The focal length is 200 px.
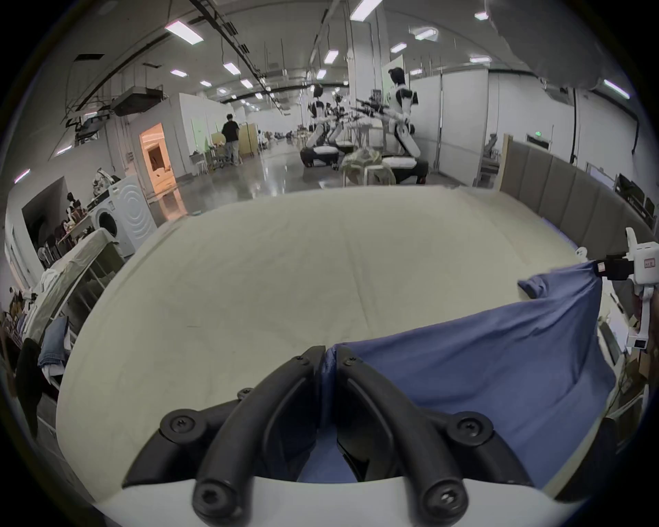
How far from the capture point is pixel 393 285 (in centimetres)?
39.7

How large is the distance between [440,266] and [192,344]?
575 millimetres

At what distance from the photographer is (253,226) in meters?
0.641

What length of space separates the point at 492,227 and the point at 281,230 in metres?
0.797

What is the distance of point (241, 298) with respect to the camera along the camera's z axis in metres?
0.384

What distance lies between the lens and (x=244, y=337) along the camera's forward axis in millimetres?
310

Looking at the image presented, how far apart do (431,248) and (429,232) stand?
0.098 meters

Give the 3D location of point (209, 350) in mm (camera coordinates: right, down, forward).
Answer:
(-216, 154, 285)

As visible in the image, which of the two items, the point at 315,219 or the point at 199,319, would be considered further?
the point at 315,219

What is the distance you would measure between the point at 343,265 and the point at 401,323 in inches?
7.64

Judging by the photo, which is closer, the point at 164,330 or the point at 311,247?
the point at 164,330

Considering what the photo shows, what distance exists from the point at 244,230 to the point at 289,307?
395 mm

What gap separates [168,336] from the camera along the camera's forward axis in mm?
298

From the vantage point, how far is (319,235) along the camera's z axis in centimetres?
56.6

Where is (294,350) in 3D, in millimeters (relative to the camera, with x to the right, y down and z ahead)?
(-57, 138, 292)

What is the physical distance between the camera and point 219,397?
0.221 metres

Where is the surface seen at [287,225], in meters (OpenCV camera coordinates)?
(-0.140, -0.130, 0.628)

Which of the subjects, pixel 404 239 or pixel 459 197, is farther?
pixel 459 197

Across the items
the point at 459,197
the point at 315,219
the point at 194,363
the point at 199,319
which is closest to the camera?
the point at 194,363

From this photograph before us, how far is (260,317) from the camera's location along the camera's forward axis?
34.7 cm

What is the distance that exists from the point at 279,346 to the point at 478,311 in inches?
15.46

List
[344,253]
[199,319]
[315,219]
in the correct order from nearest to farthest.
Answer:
[199,319]
[344,253]
[315,219]

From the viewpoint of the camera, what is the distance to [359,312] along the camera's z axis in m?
0.349
